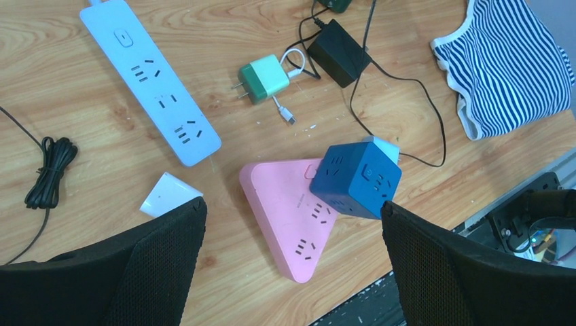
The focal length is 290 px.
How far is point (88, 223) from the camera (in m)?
0.267
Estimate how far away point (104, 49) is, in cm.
26.7
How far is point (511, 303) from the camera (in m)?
0.058
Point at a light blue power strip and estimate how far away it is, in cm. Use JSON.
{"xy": [109, 18], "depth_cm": 27.1}
